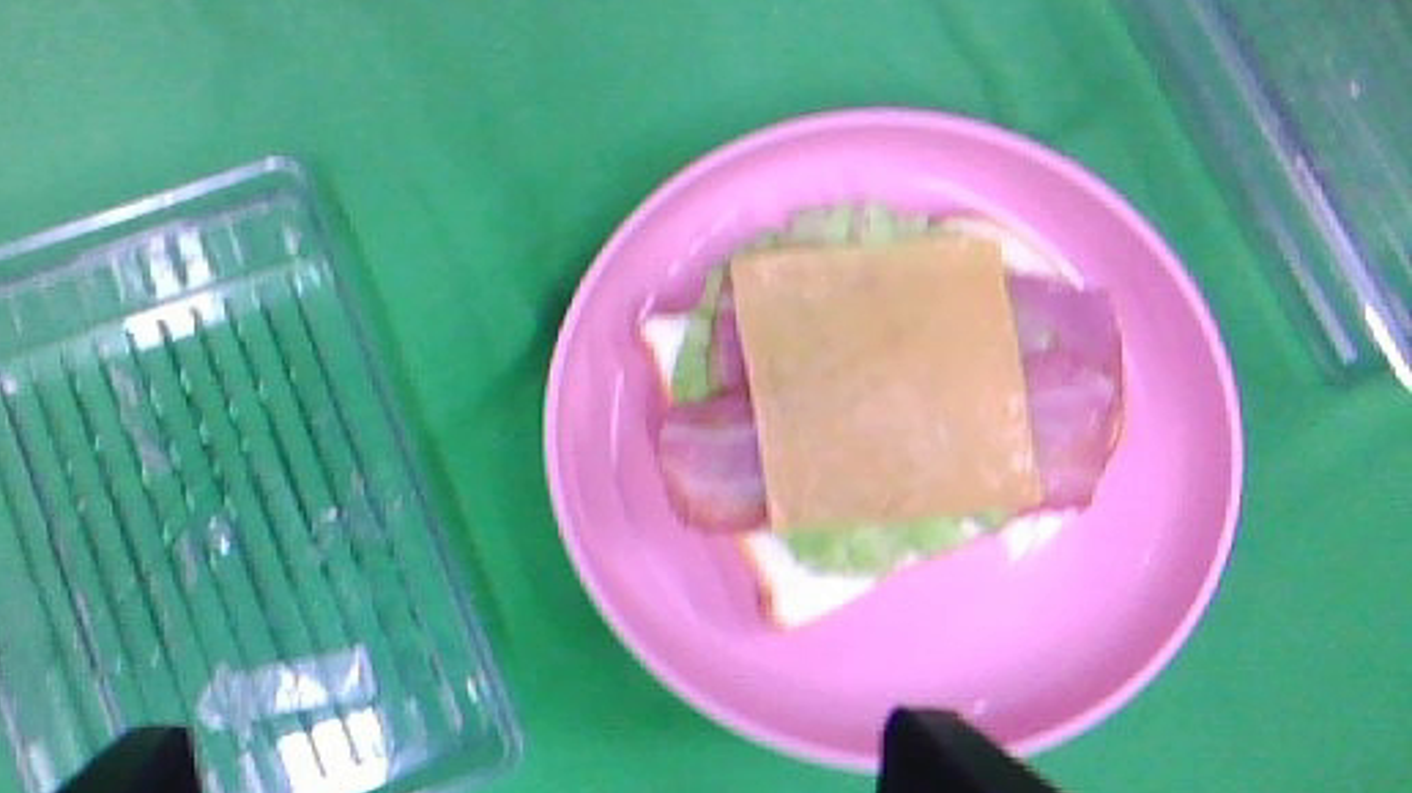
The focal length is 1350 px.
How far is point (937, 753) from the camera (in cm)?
10.7
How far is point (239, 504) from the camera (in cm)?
43.1
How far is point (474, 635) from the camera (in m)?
0.428
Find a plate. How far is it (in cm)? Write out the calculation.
Location: (1033, 641)
Opposite edges: (549, 472), (1235, 401)
Span in pixels = sqrt((1235 - 549)**2 + (472 - 401)**2) = 690 px
True span ~ 20.8 cm
Distance = focal length * true span / span in pixels = 1350 * 20.8 / 690 = 40.7 cm
